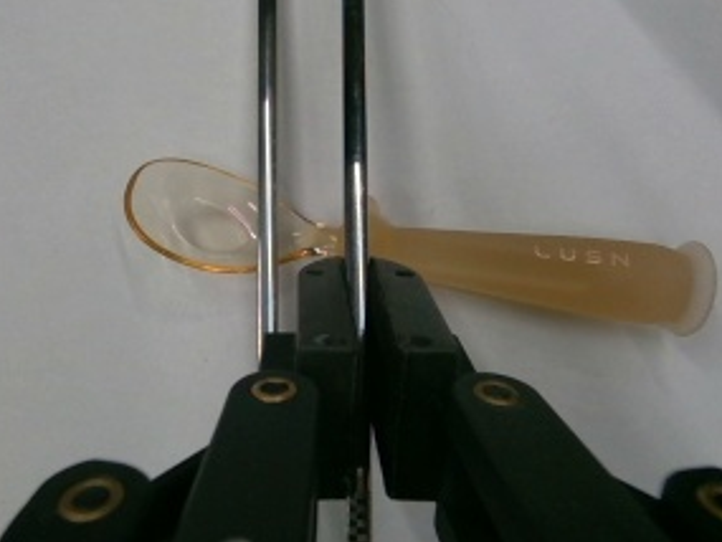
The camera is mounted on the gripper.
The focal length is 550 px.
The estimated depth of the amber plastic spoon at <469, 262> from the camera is 0.126 metres.
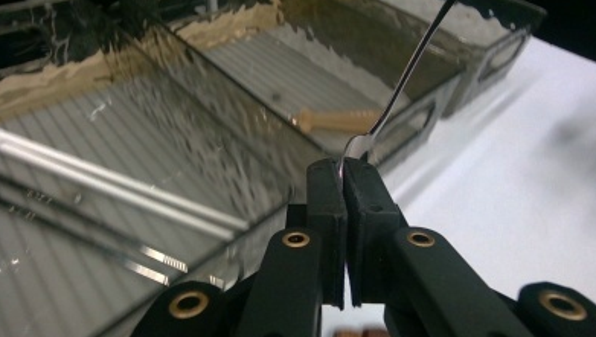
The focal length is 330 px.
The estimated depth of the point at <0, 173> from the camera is 0.235 metres.
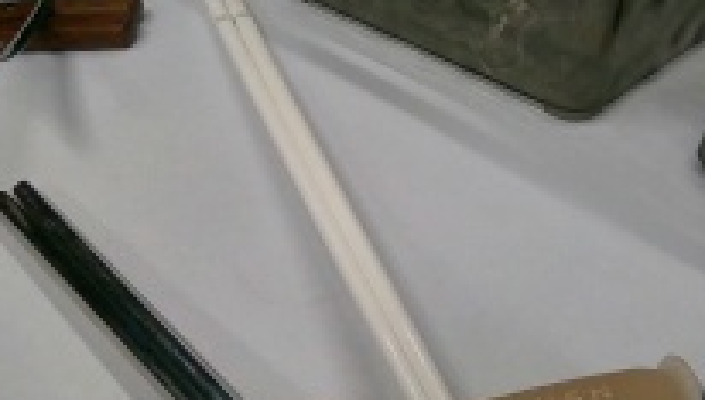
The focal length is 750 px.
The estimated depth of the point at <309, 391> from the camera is 0.170 metres.
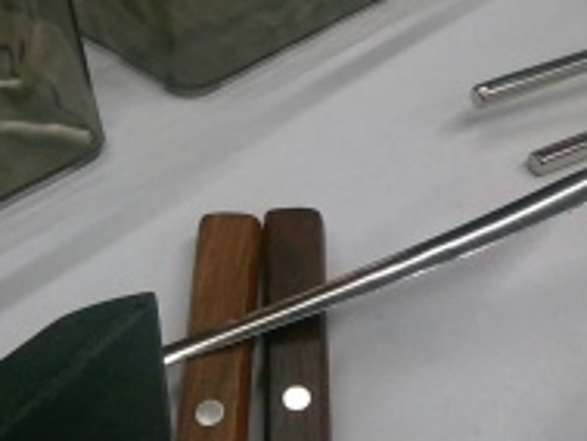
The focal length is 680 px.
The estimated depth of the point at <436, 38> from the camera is 0.276 metres.
